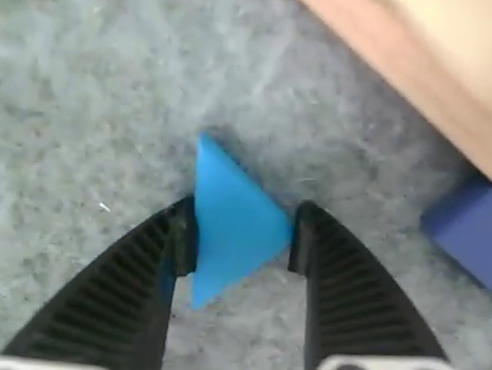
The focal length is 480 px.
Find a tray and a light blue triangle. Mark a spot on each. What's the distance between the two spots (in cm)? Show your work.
Tray: pixel (396, 44), depth ≈ 9.9 cm
Light blue triangle: pixel (231, 225), depth ≈ 11.6 cm
Offset across the image ≈ 5.2 cm
Depth offset = 11.6 - 9.9 = 1.7 cm
Total distance = sqrt(offset across the image^2 + depth offset^2) = sqrt(5.2^2 + 1.7^2) = 5.5 cm
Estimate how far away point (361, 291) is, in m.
0.09
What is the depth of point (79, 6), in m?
0.10
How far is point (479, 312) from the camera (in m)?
0.14
